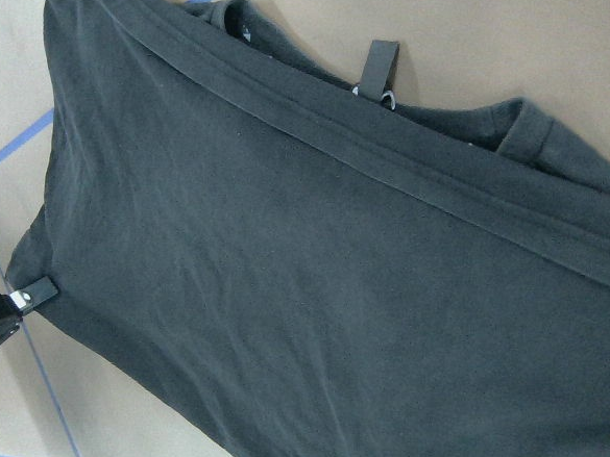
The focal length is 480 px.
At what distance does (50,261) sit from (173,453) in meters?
0.23

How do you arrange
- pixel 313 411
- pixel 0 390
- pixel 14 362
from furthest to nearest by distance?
pixel 0 390, pixel 14 362, pixel 313 411

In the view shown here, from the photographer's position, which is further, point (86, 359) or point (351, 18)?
point (86, 359)

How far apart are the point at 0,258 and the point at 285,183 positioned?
17.40 inches

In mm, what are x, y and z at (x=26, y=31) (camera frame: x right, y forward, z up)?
(-244, 422, 173)

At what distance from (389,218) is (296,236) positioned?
6.8 centimetres

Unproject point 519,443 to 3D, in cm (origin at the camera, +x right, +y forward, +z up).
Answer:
(11.9, 26.5, -11.9)

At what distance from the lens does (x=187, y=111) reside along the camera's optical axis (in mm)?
340

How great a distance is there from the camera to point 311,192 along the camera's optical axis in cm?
30.0

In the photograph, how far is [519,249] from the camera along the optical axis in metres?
0.24

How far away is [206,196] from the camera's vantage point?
1.151 ft

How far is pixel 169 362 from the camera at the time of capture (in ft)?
1.42

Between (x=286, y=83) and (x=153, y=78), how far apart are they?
0.389ft

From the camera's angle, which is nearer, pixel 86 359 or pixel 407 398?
pixel 407 398

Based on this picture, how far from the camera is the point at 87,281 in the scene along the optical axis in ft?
1.54

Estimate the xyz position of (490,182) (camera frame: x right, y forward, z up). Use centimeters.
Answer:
(9.2, 24.1, 2.3)

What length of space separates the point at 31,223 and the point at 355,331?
38.4 cm

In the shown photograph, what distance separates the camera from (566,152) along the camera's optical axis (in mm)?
222

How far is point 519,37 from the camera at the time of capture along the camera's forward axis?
8.69 inches

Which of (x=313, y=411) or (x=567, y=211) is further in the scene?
(x=313, y=411)

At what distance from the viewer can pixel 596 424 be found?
24.2 cm

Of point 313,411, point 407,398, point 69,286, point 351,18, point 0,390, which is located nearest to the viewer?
point 351,18
